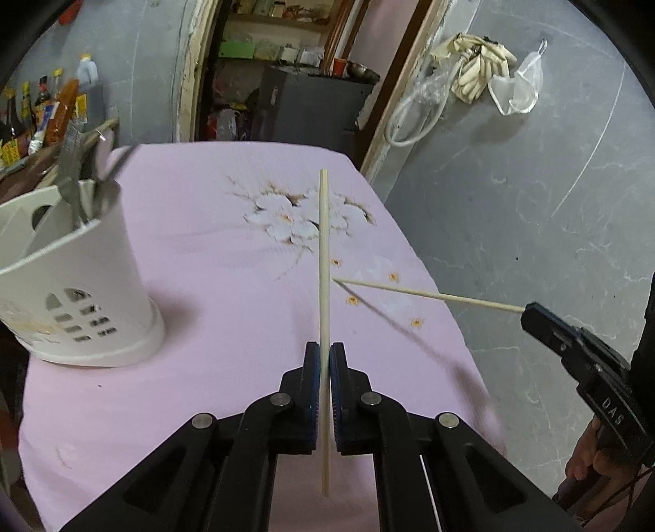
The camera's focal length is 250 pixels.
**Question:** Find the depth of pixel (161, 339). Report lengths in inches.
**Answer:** ~6.8 in

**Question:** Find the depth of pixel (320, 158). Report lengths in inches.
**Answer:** ~17.6 in

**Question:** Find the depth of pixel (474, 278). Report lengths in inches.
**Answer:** ~26.7 in

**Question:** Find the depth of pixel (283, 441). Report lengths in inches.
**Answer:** ~2.5 in

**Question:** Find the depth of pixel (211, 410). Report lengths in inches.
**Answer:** ~6.0 in

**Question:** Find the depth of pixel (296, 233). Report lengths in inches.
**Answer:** ~11.7 in

